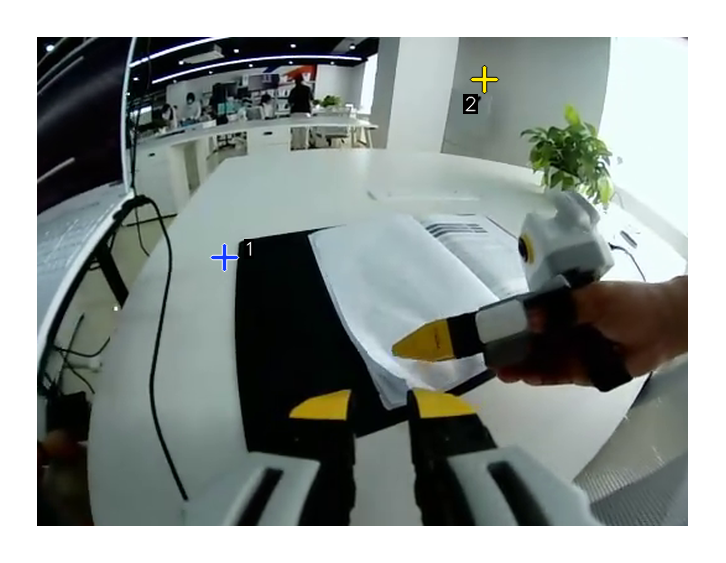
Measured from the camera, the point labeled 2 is 233.8 cm away.
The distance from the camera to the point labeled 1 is 34.6 cm.
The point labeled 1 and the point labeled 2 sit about 368.9 cm from each other.
